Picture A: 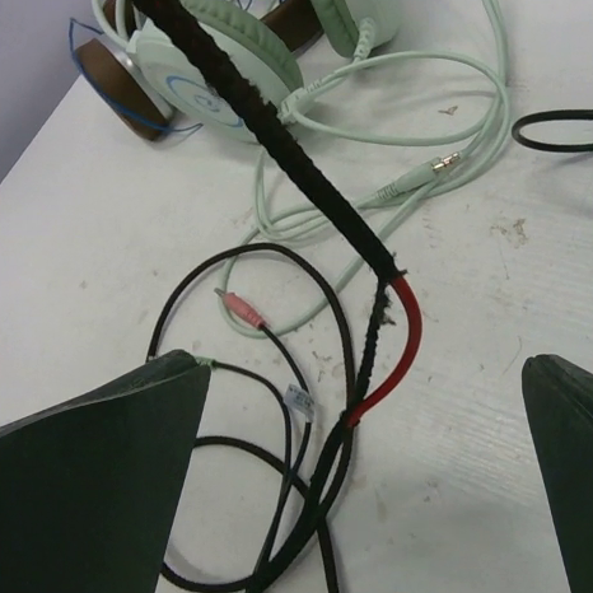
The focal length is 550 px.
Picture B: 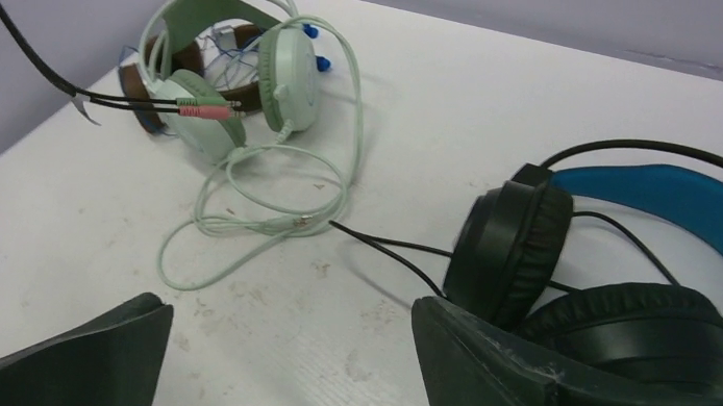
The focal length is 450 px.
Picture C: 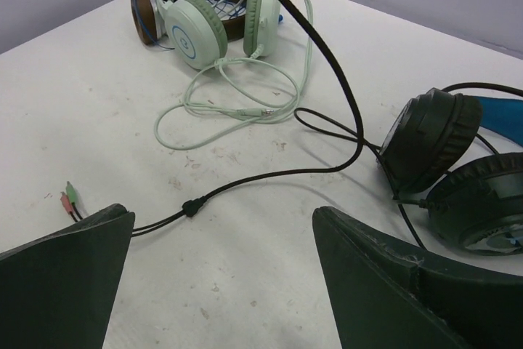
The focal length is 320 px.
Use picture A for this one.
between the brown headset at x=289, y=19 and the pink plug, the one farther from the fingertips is the brown headset.
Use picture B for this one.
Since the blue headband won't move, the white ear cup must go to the right in the image to meet it.
